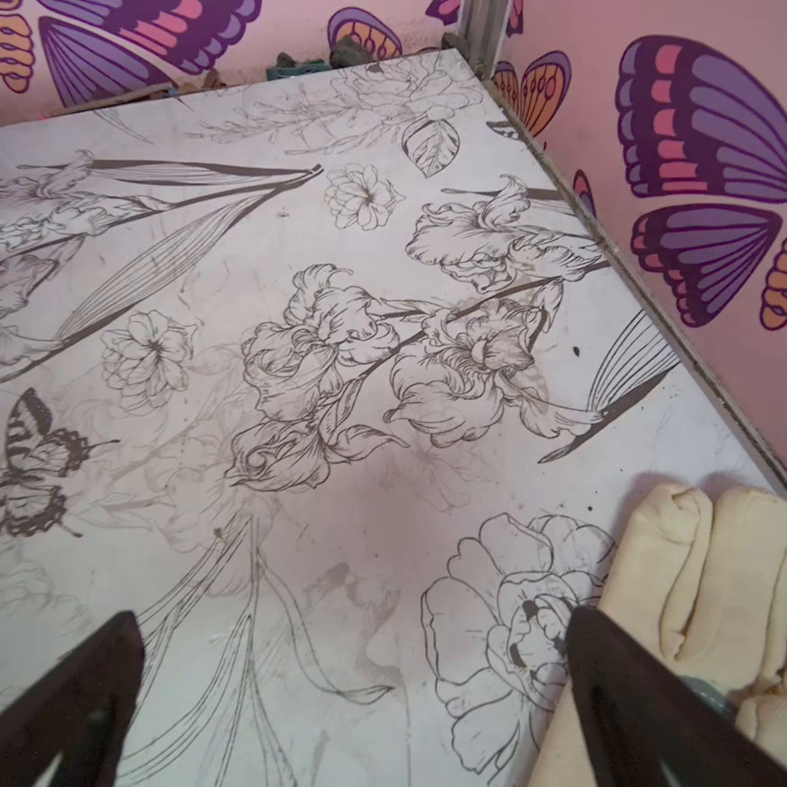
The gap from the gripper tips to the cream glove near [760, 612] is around 19 cm.
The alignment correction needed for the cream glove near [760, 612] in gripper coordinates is 16 cm to the right and 7 cm down.
